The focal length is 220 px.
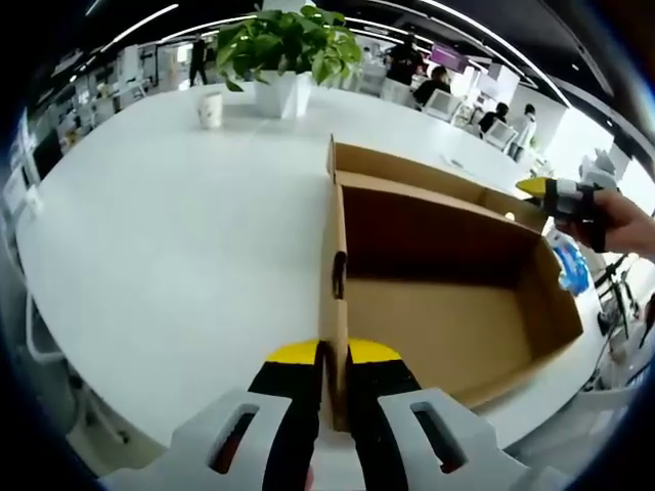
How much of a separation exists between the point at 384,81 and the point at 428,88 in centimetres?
57.0

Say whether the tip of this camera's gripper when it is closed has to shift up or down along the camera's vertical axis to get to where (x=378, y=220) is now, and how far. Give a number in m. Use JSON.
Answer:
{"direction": "up", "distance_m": 0.069}

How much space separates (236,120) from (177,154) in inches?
7.60

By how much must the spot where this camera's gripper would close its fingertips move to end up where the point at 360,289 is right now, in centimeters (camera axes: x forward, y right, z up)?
(6.4, 2.5, 1.0)

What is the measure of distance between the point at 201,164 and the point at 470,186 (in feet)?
1.505

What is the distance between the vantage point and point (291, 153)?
346mm

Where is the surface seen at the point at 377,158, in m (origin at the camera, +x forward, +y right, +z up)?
(0.282, 0.059, 0.120)

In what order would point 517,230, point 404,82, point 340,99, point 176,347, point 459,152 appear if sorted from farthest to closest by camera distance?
point 404,82 > point 340,99 > point 459,152 > point 517,230 > point 176,347

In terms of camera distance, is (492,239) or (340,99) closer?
(492,239)

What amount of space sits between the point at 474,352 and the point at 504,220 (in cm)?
13.6

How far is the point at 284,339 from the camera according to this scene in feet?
0.532

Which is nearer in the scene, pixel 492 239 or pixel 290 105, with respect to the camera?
pixel 492 239

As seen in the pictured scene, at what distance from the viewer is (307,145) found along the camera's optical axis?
37.5 cm

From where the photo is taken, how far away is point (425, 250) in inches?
7.71

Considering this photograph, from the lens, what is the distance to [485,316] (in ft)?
0.617

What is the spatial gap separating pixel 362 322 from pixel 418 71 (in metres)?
2.999

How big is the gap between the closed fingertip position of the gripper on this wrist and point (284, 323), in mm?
64

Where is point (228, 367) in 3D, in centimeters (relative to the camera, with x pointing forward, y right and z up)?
(13.6, -8.4, -9.8)

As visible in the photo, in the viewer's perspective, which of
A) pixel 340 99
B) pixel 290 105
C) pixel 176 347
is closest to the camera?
pixel 176 347

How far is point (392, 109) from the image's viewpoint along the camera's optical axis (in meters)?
0.732

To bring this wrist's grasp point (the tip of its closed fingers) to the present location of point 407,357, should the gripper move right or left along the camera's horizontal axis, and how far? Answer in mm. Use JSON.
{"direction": "right", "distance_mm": 62}

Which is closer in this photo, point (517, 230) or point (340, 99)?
point (517, 230)

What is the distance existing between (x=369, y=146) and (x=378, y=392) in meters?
0.445

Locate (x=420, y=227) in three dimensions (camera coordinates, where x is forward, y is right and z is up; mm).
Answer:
(176, 73, 14)

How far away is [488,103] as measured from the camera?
2439mm

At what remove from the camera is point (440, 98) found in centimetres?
194.3

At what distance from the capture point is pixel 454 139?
2.184ft
